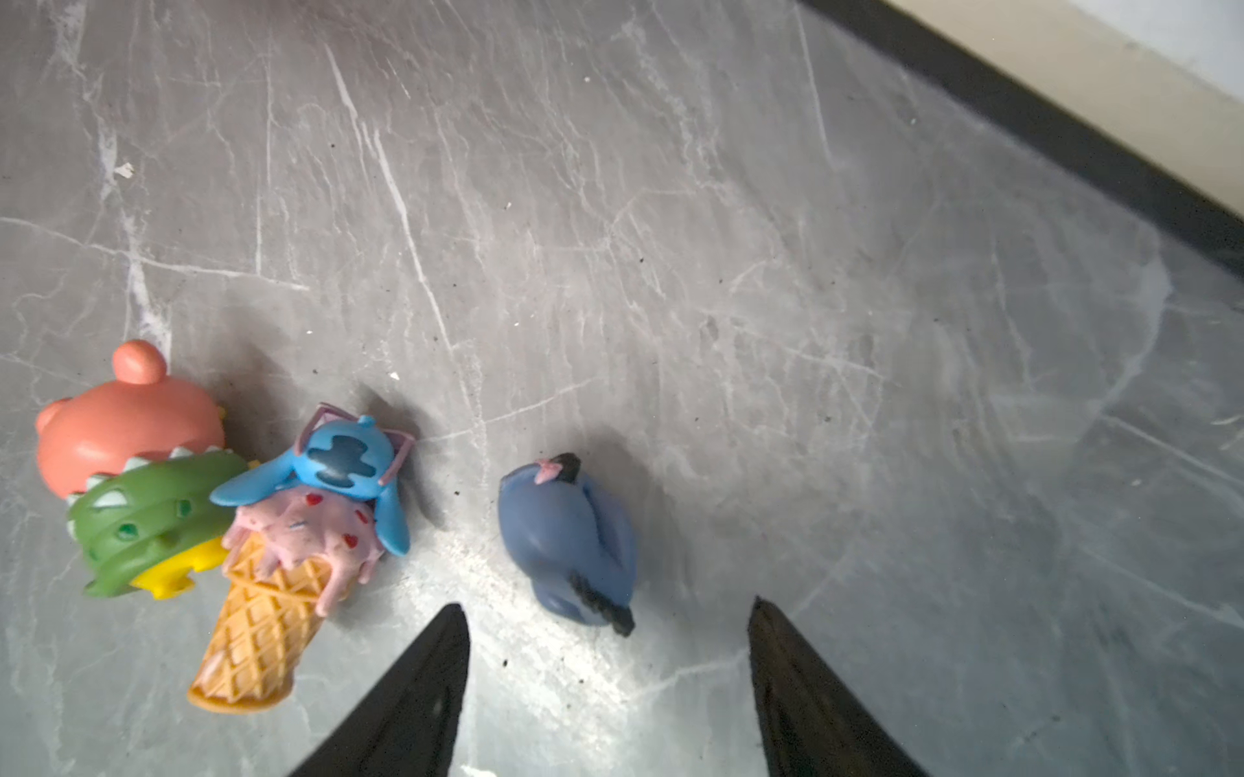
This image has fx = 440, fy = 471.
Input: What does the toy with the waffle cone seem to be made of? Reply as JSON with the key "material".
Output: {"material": "plastic"}
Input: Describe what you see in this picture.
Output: A few small, colourful toy figures sit on a grey, marble-patterned surface, with two dark gripper fingers reaching in from the bottom edge.
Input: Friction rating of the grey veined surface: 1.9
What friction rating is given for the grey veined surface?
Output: The grey veined surface has a friction rating of 1.9.
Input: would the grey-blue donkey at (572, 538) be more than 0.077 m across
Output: no
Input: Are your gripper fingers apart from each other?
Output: Yes, they're apart.
